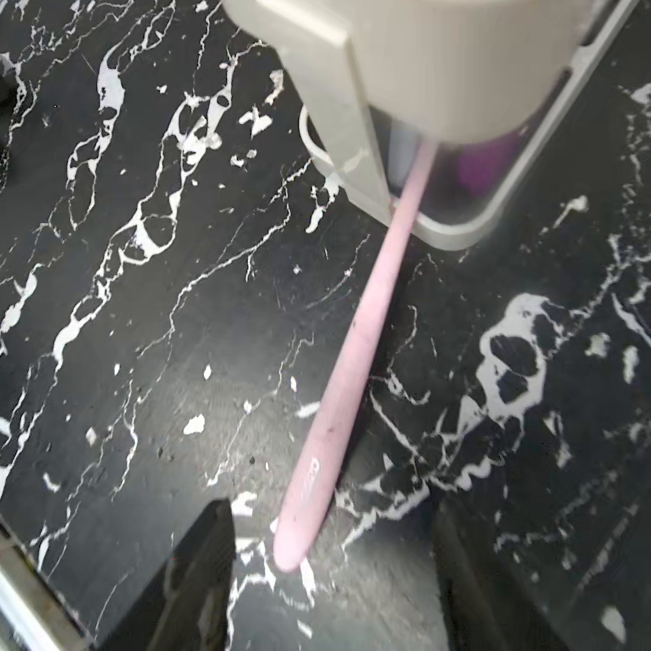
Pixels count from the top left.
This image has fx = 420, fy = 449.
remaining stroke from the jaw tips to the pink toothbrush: 41 millimeters
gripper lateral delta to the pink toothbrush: left 7 millimeters
